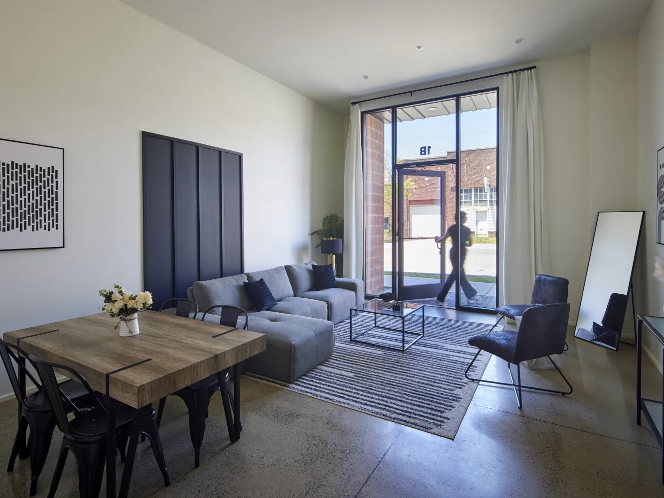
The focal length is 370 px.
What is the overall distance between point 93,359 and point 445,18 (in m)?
4.49

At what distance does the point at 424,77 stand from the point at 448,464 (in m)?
5.29

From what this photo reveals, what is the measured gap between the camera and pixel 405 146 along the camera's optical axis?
643cm

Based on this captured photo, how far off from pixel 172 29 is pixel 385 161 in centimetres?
385

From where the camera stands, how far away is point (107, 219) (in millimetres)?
3592

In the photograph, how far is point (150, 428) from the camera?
1971mm

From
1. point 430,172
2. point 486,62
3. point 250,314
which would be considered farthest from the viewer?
point 430,172

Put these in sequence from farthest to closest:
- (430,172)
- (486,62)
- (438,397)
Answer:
1. (430,172)
2. (486,62)
3. (438,397)

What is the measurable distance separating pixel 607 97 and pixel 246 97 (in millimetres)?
4658

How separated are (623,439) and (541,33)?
170 inches

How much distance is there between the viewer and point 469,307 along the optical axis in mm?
5918

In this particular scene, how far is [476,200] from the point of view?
5.81 metres

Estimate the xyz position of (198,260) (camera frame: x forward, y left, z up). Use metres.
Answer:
(4.53, 1.65, -0.14)

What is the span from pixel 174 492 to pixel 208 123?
3991 mm

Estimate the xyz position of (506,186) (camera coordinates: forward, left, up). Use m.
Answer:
(5.33, -2.50, 0.90)

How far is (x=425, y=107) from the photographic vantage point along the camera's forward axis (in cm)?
620

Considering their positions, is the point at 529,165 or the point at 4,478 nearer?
the point at 4,478

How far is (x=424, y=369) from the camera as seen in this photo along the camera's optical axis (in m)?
3.58

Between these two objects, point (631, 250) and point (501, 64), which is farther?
point (501, 64)

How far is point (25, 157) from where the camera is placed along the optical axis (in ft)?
9.81

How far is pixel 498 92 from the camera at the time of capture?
5542 millimetres

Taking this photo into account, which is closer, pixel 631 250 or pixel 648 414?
pixel 648 414

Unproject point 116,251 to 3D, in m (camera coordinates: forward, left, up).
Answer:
(3.67, 2.15, -0.02)
